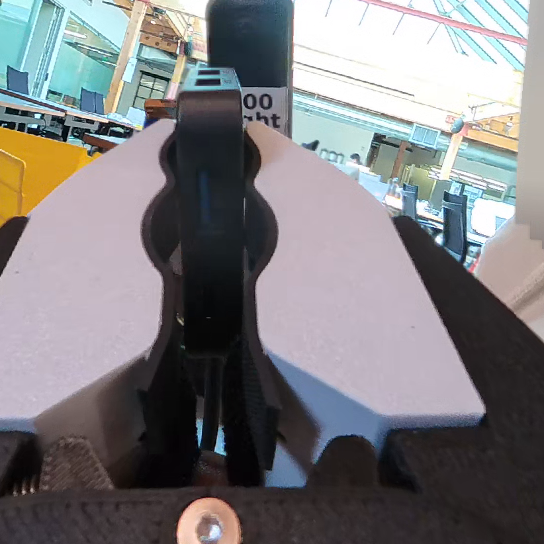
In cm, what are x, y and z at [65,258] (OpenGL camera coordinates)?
(-3.4, 0.3, -8.4)

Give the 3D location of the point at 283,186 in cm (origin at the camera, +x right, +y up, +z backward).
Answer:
(0.2, 1.7, -10.2)

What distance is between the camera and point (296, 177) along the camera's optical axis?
0.104 metres

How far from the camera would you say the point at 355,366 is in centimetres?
7.4

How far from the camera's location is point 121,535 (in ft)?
0.177

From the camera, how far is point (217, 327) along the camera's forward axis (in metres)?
0.118

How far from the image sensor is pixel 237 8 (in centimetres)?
24.2

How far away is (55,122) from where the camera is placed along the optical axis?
176.79 inches

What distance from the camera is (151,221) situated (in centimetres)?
9.2

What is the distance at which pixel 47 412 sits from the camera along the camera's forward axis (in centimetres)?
6.6

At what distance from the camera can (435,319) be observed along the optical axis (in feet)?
0.265
